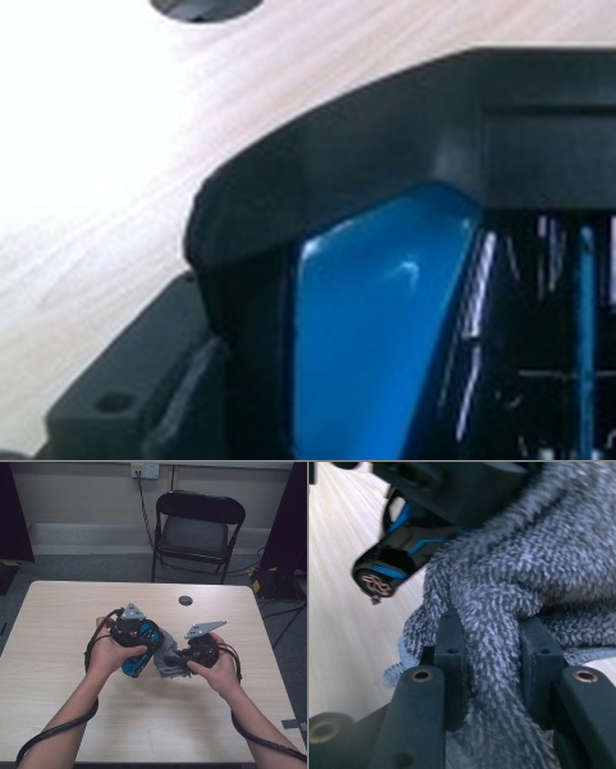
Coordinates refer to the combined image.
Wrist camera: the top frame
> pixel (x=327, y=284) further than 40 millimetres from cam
yes
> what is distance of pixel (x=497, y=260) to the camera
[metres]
0.072 metres
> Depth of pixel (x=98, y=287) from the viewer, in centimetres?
27.3 centimetres
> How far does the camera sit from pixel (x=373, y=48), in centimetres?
34.0 centimetres
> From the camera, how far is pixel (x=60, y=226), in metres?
0.290 metres
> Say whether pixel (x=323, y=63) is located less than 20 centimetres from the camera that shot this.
no
